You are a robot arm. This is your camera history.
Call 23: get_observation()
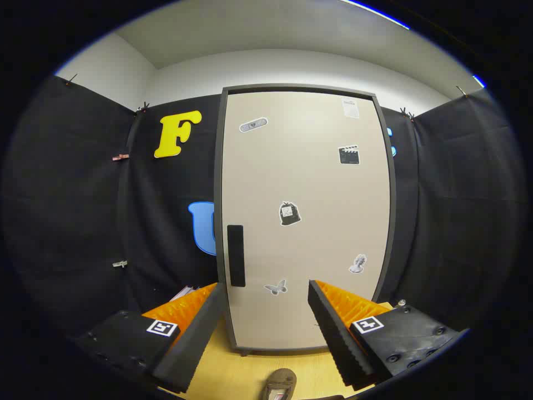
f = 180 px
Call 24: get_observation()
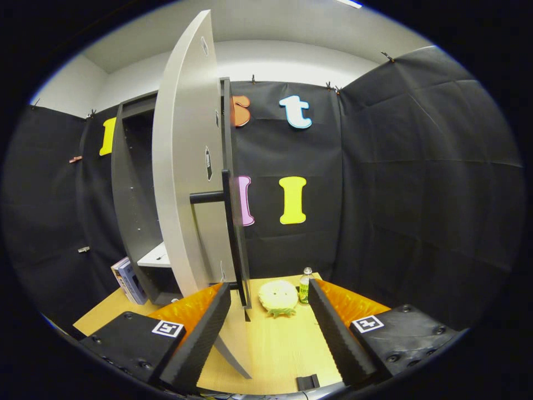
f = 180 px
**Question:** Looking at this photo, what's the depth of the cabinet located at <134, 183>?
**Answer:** 20 inches

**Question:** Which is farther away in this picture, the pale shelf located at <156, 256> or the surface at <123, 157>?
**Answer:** the pale shelf located at <156, 256>

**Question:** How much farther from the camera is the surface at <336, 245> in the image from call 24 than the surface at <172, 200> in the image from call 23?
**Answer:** 11 inches

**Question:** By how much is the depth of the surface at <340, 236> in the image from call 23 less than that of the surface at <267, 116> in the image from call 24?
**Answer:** 24 inches

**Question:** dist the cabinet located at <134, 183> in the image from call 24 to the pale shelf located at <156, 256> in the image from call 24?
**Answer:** 12 inches

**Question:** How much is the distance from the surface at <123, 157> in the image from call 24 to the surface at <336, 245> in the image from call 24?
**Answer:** 49 inches

